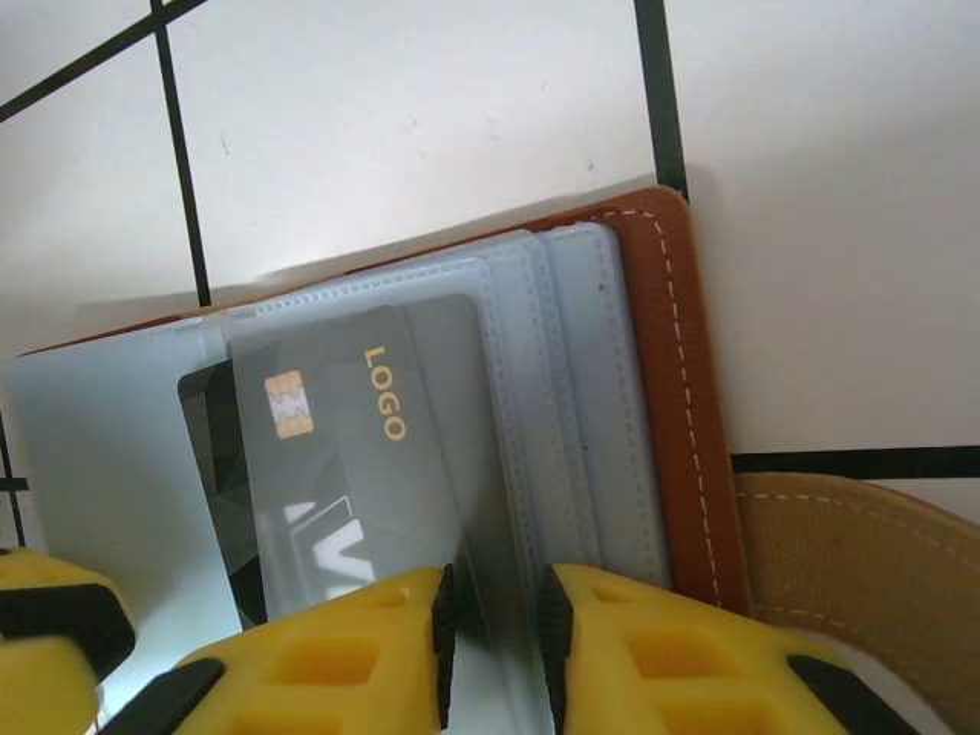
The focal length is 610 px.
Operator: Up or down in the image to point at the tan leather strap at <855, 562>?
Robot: It has to go up to point at the tan leather strap at <855, 562>.
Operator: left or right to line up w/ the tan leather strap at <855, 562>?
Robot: My answer: right.
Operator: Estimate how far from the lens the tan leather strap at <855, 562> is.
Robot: Close to 78 mm.
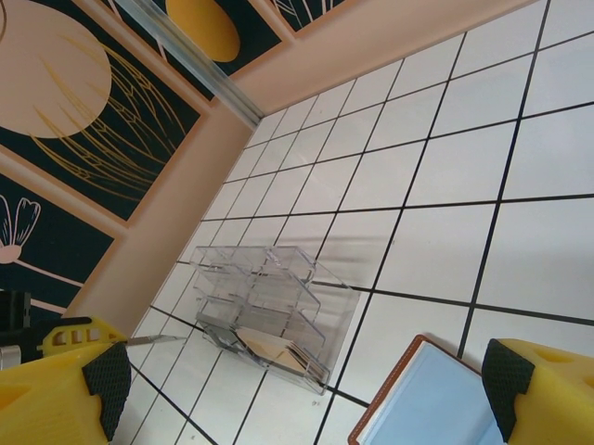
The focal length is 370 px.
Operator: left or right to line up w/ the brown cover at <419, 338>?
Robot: My answer: right.
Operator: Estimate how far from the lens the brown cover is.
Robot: Close to 297 mm.
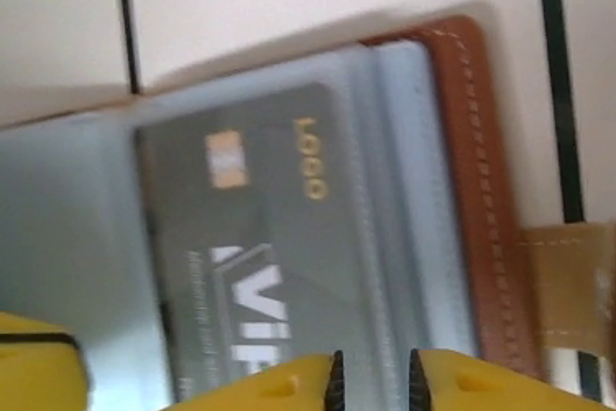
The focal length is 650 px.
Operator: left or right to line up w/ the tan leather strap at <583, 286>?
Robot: My answer: right.
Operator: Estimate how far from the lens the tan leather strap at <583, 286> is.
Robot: Close to 113 mm.
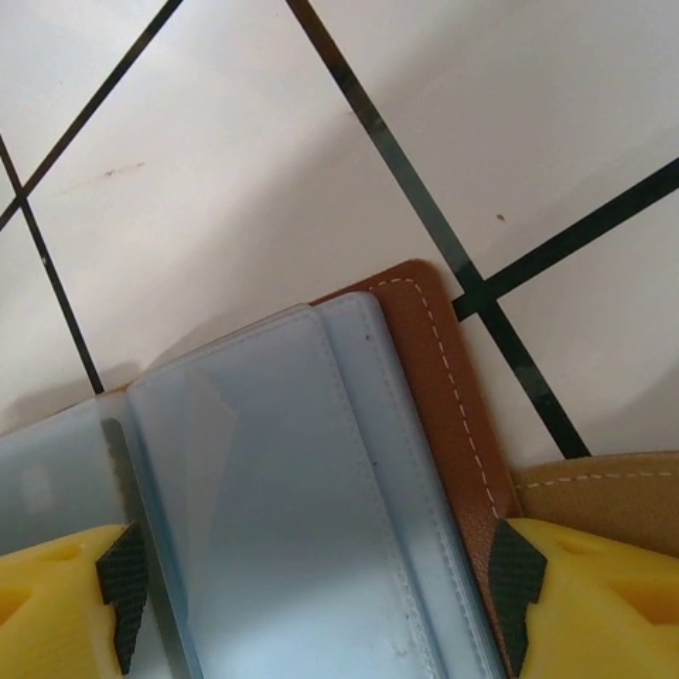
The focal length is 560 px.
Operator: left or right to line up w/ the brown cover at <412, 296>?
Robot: My answer: right.
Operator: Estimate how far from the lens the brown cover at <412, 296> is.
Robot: Close to 102 mm.
